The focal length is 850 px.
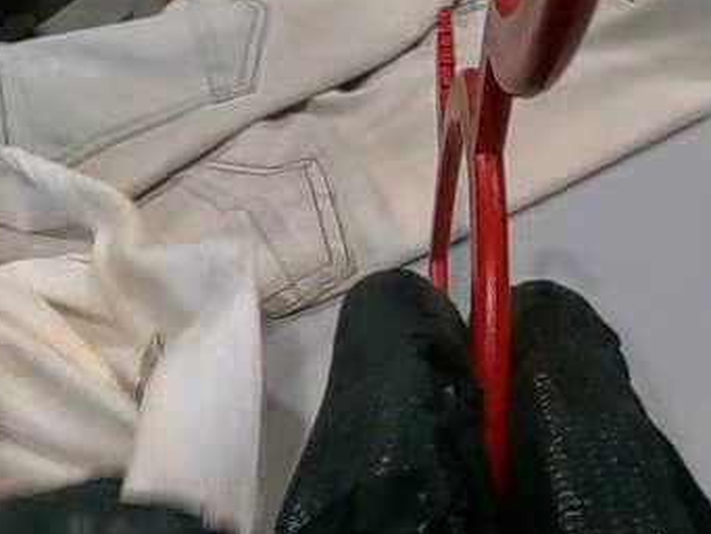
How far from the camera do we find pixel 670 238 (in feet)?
0.846

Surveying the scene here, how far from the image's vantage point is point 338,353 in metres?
0.079

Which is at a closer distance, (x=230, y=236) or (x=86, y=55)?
(x=230, y=236)

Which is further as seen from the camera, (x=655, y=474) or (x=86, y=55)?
(x=86, y=55)

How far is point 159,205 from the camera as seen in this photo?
378 mm

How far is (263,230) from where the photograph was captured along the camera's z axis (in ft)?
1.055

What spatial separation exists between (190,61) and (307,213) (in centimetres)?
16.3

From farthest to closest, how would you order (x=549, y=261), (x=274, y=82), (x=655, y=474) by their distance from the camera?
(x=274, y=82) → (x=549, y=261) → (x=655, y=474)

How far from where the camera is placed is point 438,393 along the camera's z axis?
0.224 ft

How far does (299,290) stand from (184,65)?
0.668ft

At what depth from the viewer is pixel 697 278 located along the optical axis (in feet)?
0.782

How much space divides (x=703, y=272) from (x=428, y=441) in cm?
20.1

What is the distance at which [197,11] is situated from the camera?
475mm

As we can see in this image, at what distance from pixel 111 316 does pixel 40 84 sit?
9.22 inches

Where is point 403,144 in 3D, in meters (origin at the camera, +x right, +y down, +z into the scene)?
(0.021, -0.052, 0.357)

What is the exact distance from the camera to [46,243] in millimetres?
278

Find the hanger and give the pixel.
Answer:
(482, 226)

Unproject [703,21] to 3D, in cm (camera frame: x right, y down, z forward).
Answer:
(13.3, -9.3, 30.7)
